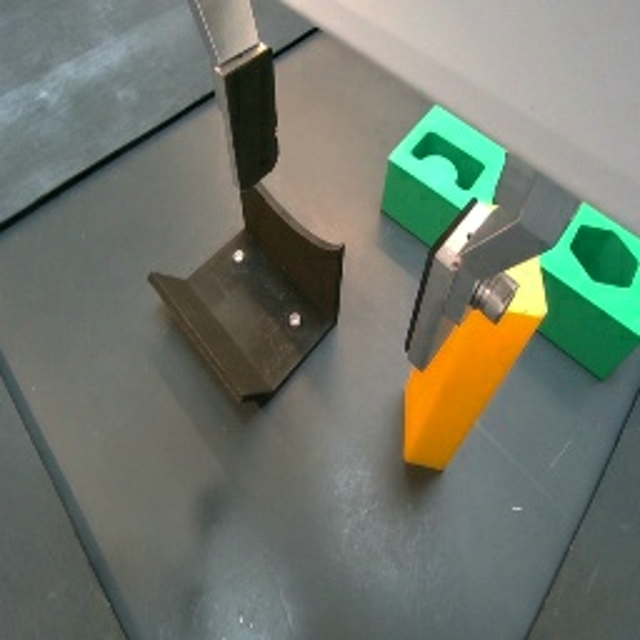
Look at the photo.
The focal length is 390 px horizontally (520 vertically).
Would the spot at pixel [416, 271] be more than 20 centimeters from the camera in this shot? yes
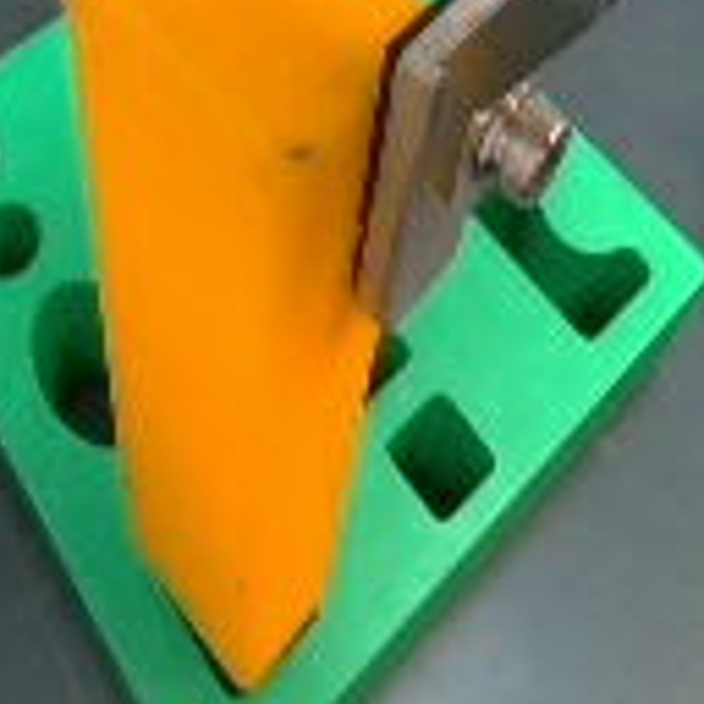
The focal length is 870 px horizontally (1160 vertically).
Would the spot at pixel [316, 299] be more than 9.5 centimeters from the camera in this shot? yes
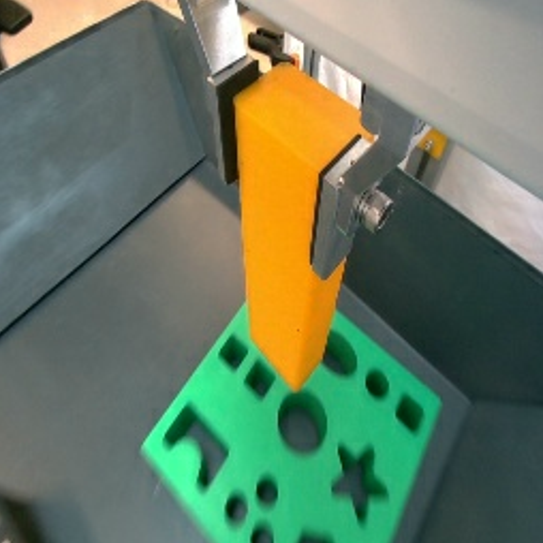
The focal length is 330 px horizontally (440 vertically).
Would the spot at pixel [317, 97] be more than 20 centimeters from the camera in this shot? no
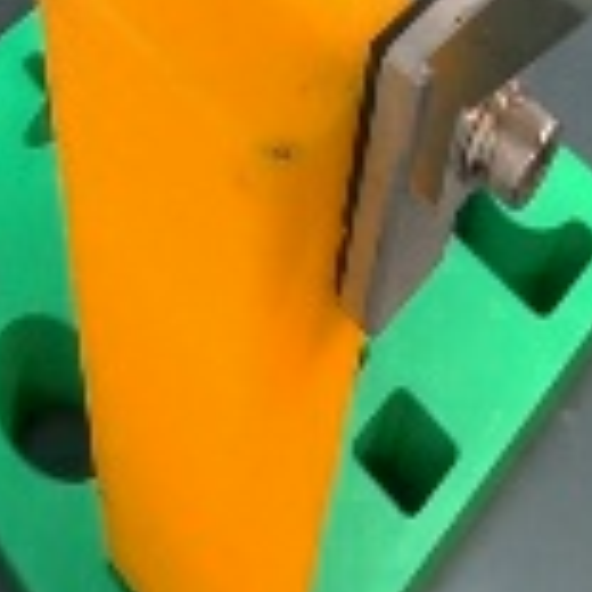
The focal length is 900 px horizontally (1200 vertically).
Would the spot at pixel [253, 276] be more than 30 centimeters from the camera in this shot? no
